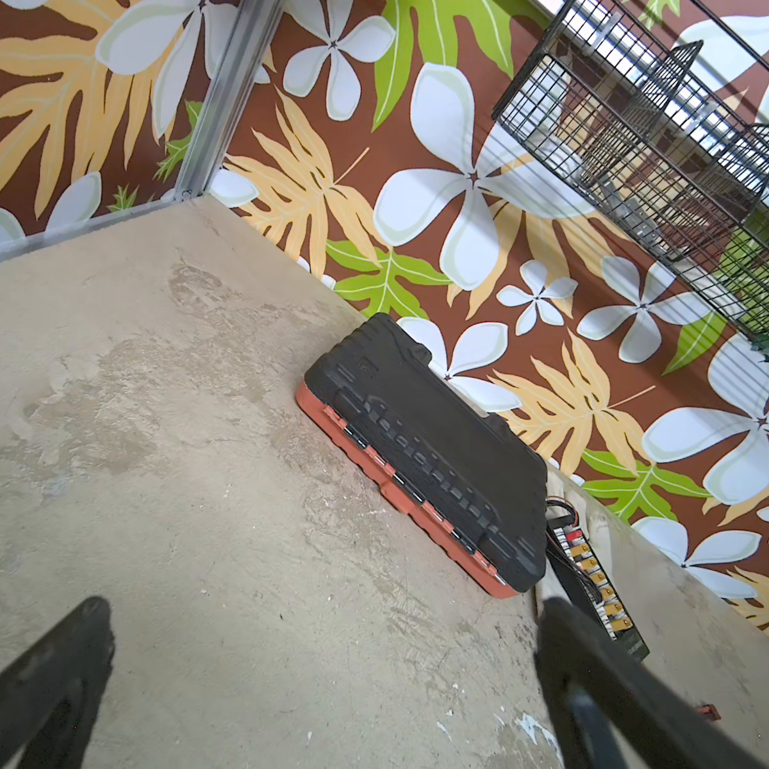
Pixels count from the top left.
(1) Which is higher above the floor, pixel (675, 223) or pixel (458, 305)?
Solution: pixel (675, 223)
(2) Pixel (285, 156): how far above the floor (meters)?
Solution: around 0.088 m
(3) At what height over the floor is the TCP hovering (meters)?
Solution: around 0.178 m
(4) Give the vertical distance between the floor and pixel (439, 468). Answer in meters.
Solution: around 0.058 m
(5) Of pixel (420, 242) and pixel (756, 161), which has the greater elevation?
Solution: pixel (756, 161)
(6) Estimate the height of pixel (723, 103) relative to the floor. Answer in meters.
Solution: around 0.402 m
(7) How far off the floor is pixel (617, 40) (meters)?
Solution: around 0.383 m
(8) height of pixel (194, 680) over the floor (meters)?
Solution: around 0.000 m
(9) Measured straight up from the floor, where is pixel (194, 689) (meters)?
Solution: around 0.000 m
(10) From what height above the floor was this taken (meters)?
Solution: around 0.263 m
